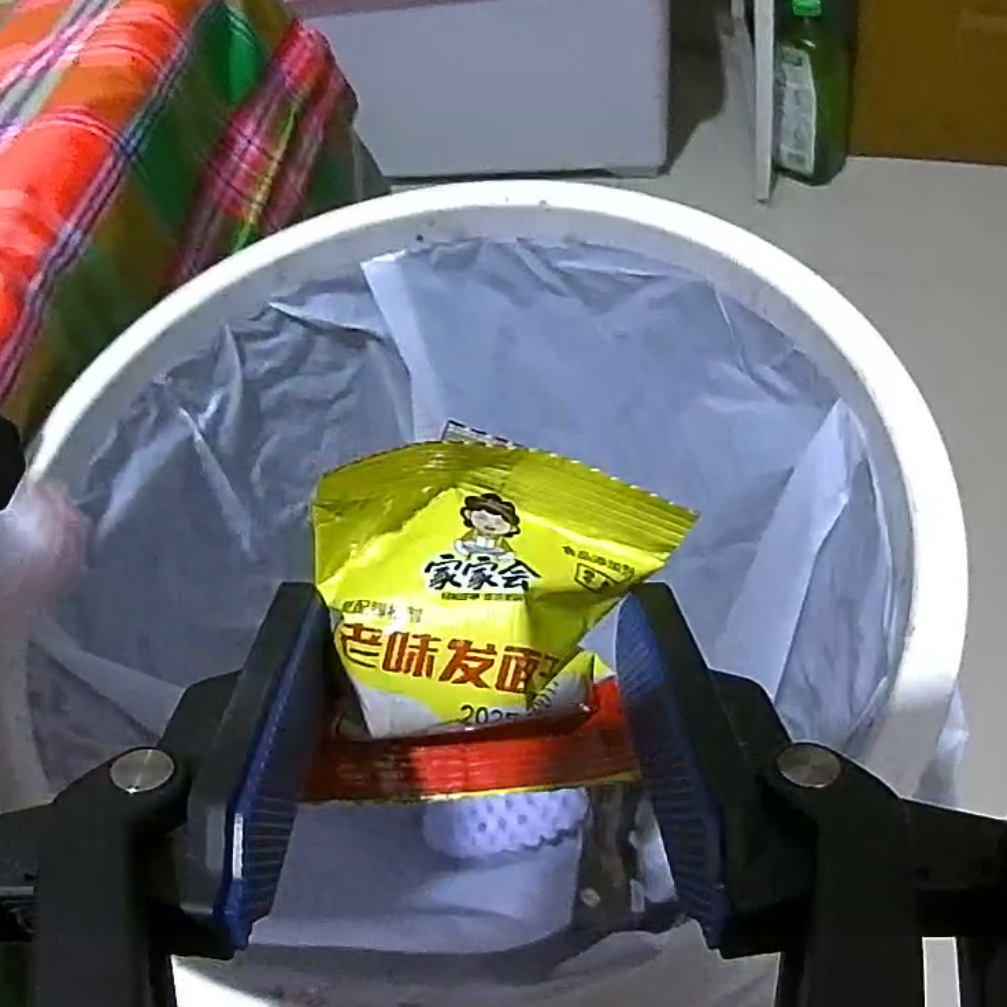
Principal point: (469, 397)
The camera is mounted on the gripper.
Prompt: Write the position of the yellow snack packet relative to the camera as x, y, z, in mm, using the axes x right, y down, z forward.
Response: [3, 26, 108]

